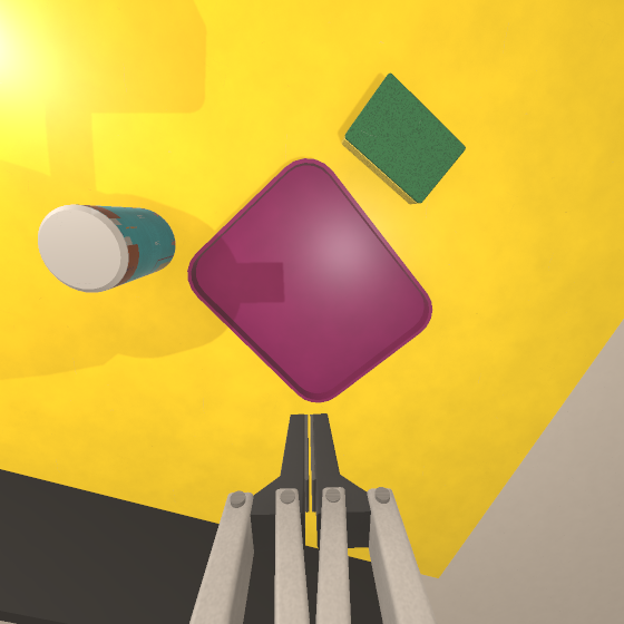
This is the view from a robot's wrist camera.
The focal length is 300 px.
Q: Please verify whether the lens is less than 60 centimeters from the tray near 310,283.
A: Yes.
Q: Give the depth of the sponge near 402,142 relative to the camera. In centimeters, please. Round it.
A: The range from the camera to the sponge near 402,142 is 31 centimeters.
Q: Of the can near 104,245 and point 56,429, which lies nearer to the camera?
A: In the depth comparison of the can near 104,245 and point 56,429, the closer one is the can near 104,245.
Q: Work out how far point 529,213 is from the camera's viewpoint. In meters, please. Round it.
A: Looking through the camera, point 529,213 is about 0.36 meters away.
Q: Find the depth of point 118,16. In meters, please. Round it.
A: From where the picture was taken, point 118,16 is about 0.30 meters away.
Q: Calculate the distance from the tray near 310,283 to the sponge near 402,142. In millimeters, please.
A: Measured in 3D, the distance from the tray near 310,283 to the sponge near 402,142 is 180 millimeters.
